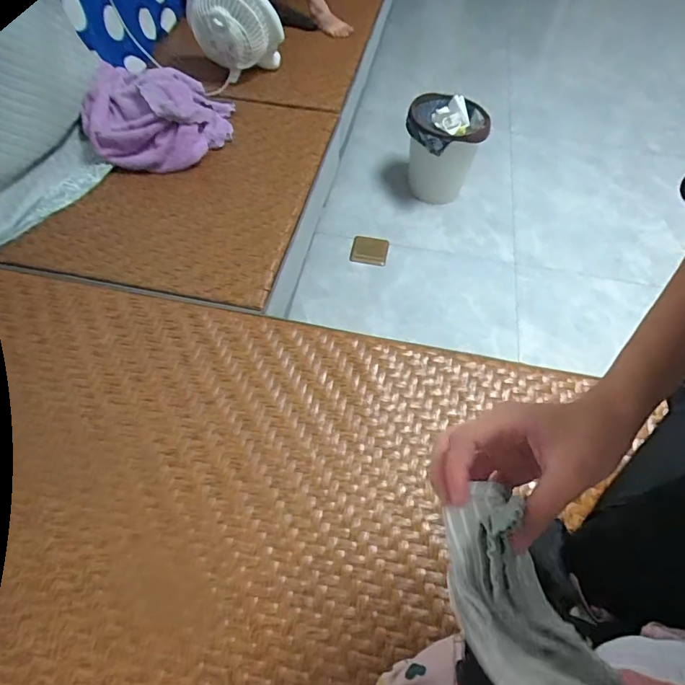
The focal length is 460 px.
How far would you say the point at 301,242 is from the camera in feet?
4.81

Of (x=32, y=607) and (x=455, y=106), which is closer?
(x=32, y=607)

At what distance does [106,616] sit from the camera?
57.6cm

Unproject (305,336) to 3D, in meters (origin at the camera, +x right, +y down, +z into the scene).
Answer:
(-0.065, -0.011, 0.816)

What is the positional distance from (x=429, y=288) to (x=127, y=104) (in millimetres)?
929

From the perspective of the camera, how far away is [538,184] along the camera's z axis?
71.06 inches

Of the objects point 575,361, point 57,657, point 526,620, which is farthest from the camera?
point 575,361

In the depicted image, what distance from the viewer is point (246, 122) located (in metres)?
1.15

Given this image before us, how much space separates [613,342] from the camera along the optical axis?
1404 millimetres

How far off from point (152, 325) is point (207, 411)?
0.655 ft

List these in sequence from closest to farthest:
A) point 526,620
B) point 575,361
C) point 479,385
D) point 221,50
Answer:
point 526,620, point 479,385, point 221,50, point 575,361

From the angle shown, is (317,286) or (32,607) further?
(317,286)

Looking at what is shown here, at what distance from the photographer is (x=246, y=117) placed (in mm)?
1168

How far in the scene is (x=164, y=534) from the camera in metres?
0.63

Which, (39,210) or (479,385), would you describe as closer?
(479,385)

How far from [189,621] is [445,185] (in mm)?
1583

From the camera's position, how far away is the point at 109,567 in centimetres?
60.5

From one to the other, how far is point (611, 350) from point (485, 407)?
0.86m

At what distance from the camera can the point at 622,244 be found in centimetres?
163.7

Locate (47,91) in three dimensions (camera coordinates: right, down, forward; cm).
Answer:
(-62.5, -53.2, 98.1)

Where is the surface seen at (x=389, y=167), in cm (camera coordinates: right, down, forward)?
(18.5, -68.5, 181.4)

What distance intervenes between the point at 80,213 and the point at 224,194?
11.82 inches

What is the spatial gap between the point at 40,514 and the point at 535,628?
2.164 ft
